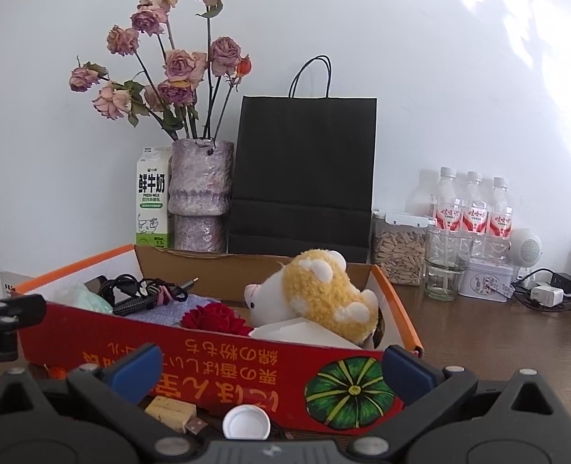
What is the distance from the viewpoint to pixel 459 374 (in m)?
0.079

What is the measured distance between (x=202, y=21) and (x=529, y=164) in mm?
817

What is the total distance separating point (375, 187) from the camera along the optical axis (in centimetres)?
67.6

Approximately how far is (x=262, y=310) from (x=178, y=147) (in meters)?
0.421

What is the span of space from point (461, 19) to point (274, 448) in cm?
85.3

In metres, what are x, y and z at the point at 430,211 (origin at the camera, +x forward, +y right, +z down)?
(0.627, 0.286, -0.045)

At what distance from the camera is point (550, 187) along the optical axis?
0.592 metres

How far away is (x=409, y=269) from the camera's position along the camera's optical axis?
0.580m

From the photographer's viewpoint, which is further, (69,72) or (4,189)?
(4,189)

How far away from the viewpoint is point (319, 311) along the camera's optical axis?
0.297 metres

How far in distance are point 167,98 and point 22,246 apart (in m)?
0.812

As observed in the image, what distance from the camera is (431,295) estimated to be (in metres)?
0.525

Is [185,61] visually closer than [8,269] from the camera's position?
Yes

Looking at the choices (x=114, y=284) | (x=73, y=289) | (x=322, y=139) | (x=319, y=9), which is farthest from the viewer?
(x=319, y=9)

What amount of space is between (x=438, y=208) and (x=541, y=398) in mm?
601

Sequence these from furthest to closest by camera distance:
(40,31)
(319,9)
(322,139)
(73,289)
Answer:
(40,31) → (319,9) → (322,139) → (73,289)

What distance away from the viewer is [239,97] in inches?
27.35

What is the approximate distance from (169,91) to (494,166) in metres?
0.656

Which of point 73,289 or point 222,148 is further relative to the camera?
point 222,148

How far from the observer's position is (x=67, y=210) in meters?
0.830

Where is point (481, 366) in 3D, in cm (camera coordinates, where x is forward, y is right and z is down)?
(29.5, 21.2, 13.6)

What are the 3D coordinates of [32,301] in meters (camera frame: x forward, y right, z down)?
(0.161, -0.154, 0.038)

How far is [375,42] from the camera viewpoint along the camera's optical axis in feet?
2.065
